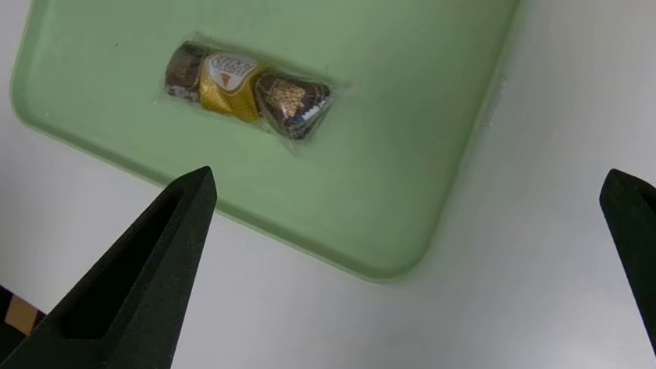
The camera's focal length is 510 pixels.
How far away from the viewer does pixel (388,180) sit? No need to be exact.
32 centimeters

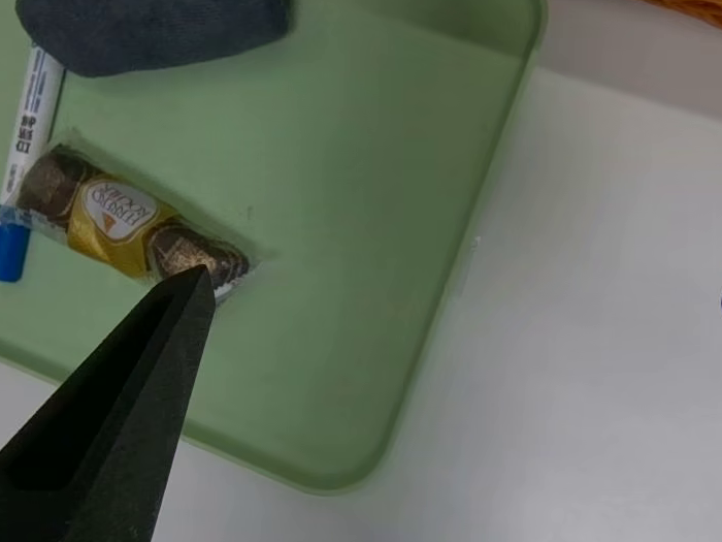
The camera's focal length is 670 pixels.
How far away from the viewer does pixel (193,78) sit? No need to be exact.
36 centimeters

